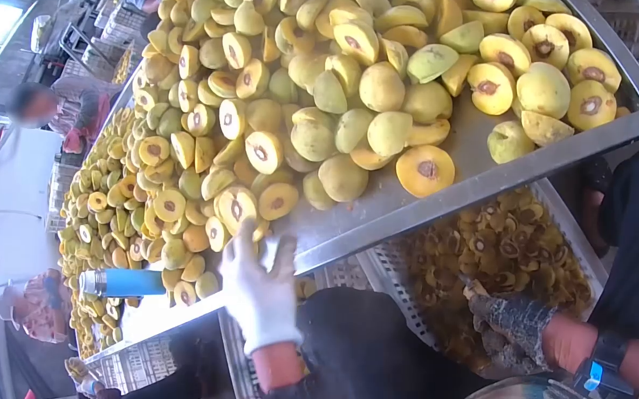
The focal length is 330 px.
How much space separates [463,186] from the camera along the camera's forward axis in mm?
329

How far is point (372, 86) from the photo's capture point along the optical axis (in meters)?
0.374

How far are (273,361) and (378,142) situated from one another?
272mm

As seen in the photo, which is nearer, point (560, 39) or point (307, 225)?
point (560, 39)

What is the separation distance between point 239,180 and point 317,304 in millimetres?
254

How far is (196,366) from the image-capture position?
1103mm

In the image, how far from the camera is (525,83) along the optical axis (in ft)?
0.956

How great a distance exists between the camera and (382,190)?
0.445 m

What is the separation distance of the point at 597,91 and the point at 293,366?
45.2cm

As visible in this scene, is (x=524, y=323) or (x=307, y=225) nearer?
(x=524, y=323)

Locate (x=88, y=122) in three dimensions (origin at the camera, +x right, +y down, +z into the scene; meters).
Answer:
(-1.206, -0.457, 1.392)

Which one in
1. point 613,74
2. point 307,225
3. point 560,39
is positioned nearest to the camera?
point 613,74

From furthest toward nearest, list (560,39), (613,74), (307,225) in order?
(307,225), (560,39), (613,74)

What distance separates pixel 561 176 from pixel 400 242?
390 mm

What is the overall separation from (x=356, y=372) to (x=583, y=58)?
19.20 inches

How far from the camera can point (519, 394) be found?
10.35 inches

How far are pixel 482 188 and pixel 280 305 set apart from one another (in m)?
0.242

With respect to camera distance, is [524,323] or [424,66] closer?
[524,323]

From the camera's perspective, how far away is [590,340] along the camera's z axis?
222 mm

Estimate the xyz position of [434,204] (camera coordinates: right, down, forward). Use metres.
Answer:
(0.124, 0.004, 0.343)

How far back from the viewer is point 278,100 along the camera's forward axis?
1.675ft

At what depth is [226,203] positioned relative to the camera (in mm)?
495

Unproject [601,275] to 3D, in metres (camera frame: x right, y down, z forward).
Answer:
(0.403, 0.090, 0.338)
